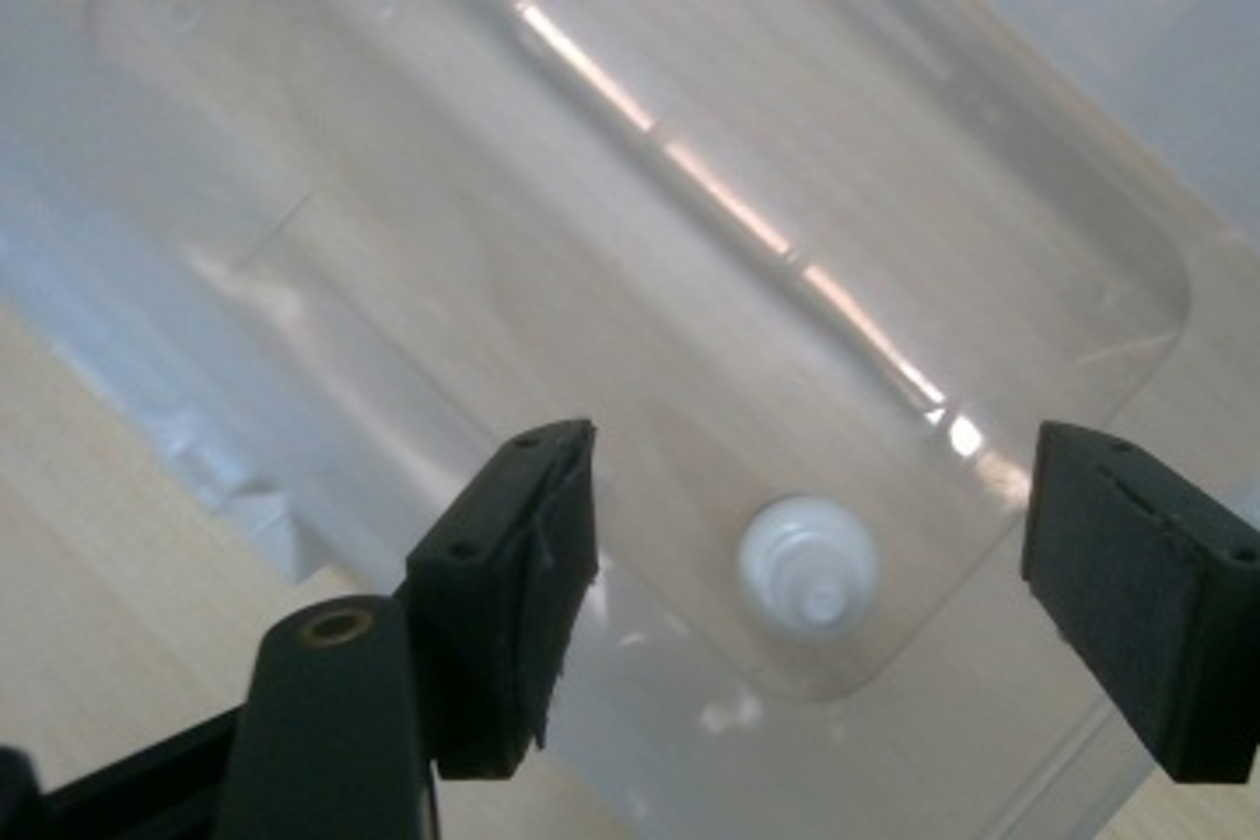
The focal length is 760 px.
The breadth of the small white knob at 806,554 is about 1.5 in.
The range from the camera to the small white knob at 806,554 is 8.5 in.
